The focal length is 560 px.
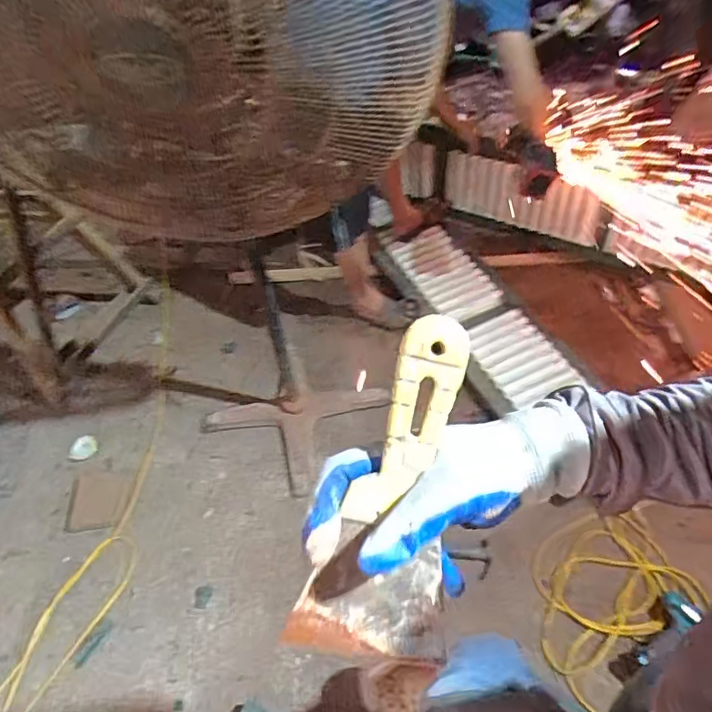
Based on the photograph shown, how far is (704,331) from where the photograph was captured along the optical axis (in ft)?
5.70

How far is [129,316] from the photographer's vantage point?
2.02 metres

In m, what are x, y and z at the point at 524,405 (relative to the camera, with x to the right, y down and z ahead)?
(0.474, 0.139, 1.571)

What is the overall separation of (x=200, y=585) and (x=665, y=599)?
1.08 meters

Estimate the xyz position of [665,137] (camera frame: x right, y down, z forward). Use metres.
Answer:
(0.927, -0.653, 1.668)

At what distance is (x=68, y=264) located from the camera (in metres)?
2.17

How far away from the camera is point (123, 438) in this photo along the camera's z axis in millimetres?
1628

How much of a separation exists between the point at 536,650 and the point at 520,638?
1.53 inches

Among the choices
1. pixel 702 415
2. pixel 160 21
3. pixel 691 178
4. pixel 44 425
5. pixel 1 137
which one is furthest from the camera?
pixel 44 425

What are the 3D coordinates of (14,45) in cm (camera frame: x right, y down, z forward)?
(-44.7, -40.6, 72.8)

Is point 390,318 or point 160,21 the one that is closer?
point 160,21

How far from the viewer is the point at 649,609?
1240mm

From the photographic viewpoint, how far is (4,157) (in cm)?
93.5

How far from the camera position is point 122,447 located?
160.6 centimetres

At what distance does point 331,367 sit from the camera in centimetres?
178.7

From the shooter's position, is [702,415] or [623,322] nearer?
[702,415]

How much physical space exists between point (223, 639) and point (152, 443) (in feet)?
1.91

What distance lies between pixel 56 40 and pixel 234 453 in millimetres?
1091

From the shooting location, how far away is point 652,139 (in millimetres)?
1659

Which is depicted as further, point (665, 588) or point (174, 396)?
point (174, 396)

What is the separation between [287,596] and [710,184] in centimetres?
151.6

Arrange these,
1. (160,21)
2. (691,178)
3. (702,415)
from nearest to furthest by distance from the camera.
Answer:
(702,415) → (160,21) → (691,178)

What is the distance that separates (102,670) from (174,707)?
0.20 meters
